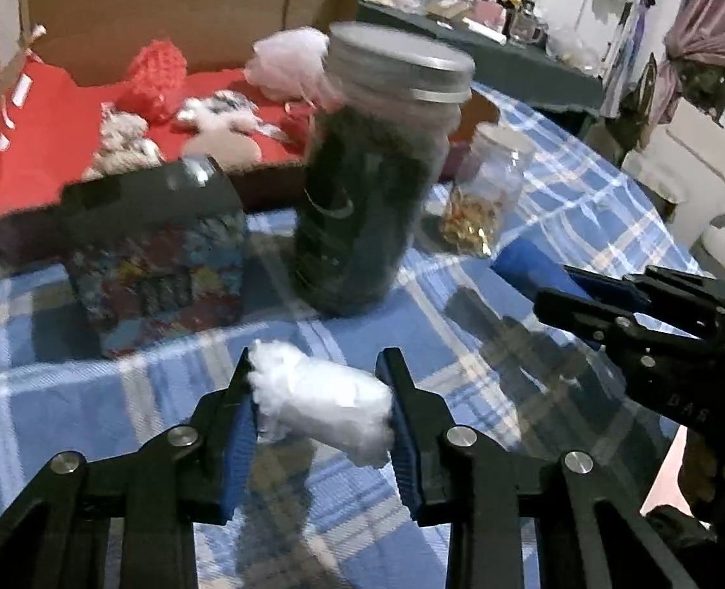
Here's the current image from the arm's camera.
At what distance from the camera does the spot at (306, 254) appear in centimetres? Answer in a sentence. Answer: The spot at (306, 254) lies at roughly 17.7 centimetres from the camera.
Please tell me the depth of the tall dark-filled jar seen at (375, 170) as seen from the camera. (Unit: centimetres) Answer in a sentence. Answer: From the lens, the tall dark-filled jar seen at (375, 170) is about 13.9 centimetres away.
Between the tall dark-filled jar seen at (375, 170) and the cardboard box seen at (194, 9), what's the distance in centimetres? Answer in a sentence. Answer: The actual distance between the tall dark-filled jar seen at (375, 170) and the cardboard box seen at (194, 9) is close to 33.1 centimetres.
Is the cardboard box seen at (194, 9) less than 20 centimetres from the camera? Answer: No.
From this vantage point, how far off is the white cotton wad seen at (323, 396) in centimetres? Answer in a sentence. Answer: The distance from the camera to the white cotton wad seen at (323, 396) is 9.7 centimetres.
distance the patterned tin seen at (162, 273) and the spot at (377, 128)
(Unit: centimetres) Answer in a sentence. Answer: The direct distance between the patterned tin seen at (162, 273) and the spot at (377, 128) works out to 9.1 centimetres.
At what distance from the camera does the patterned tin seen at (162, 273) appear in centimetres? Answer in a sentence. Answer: The patterned tin seen at (162, 273) appears at a camera distance of 12.9 centimetres.
